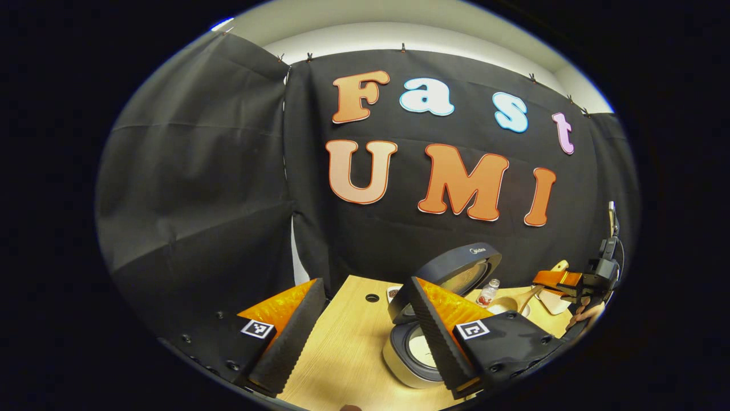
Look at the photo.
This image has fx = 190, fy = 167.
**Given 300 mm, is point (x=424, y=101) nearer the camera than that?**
no

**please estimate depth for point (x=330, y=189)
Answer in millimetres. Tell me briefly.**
Around 864 mm.

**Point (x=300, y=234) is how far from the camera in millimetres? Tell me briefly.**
Close to 929 mm.

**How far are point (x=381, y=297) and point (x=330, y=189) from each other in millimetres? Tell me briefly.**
Straight line: 601 mm.

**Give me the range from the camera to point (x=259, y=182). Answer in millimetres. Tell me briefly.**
684 mm from the camera.

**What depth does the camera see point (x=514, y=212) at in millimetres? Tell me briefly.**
It's 598 mm away.

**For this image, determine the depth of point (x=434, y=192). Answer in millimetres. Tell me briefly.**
Maybe 676 mm.

